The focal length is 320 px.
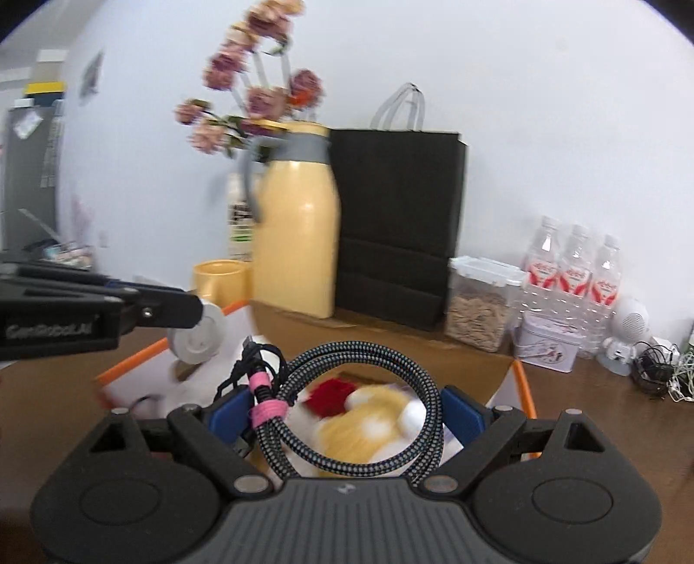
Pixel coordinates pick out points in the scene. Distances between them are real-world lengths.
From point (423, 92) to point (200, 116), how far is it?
475mm

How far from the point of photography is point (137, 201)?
102.5 centimetres

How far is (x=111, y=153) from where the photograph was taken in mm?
1055

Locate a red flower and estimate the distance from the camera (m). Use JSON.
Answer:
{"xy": [332, 391], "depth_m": 0.280}

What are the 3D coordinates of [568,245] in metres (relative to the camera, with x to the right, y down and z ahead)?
(0.387, -0.119, 0.460)

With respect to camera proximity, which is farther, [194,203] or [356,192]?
[194,203]

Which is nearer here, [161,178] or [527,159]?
[527,159]

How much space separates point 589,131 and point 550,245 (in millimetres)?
242

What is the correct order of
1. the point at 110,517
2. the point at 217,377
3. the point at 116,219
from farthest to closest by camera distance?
the point at 116,219 → the point at 217,377 → the point at 110,517

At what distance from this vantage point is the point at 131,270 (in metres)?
1.166

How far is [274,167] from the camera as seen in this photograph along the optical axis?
0.430 metres

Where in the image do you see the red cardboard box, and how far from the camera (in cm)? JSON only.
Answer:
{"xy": [130, 362], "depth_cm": 22.9}

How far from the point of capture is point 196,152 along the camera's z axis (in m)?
0.816

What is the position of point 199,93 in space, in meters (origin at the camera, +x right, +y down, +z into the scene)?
(-0.461, -0.682, 0.750)

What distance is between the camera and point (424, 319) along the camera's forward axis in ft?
1.729

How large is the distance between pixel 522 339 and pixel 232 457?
48.5 centimetres

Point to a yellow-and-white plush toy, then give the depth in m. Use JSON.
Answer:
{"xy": [369, 427], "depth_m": 0.195}

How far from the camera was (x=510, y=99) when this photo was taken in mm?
439

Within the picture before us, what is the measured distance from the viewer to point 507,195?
19.93 inches

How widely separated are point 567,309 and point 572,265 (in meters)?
0.077
